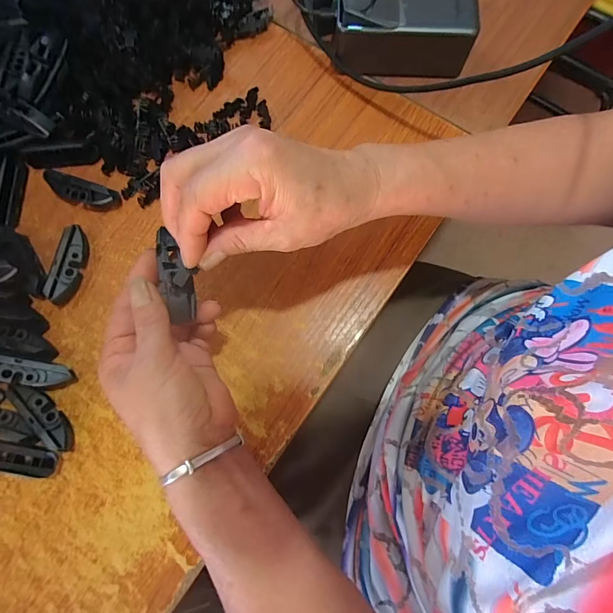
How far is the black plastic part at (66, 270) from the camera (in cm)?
34.5
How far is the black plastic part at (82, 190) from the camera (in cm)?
35.8
